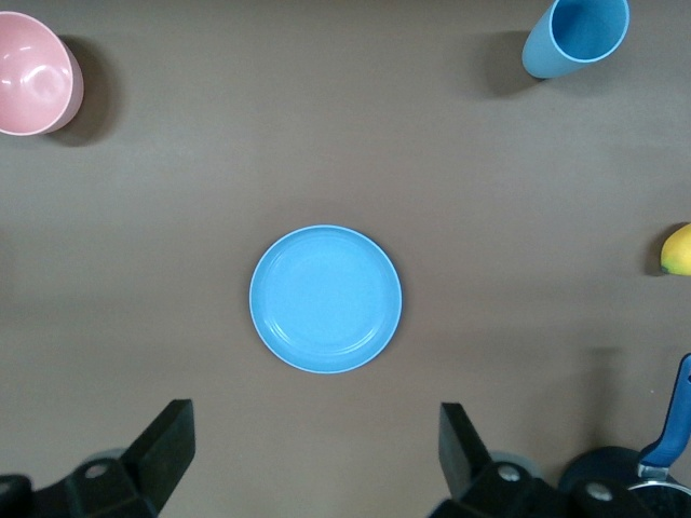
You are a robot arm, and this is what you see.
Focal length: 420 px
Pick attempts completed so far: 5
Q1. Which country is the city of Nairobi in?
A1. Nairobi is in Kenya.

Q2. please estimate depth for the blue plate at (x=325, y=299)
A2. Close to 0.567 meters.

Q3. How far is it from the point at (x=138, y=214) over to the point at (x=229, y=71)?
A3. About 0.223 meters apart.

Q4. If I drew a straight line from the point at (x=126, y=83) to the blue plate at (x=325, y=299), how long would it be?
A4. Just about 0.381 meters.

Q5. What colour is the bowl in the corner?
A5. The bowl is pink.

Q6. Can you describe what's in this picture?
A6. A robot's dark gripper fingers reach over a grey surface holding a plate, a bowl, a cup, a lemon-like object and a pan-like item with a handle, some of them cut off by the edges of the photo.

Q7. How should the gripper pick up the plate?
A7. Pinch it gently by the rim and keep it level as you lift.

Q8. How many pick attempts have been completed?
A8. 5 pick attempts have been completed so far.

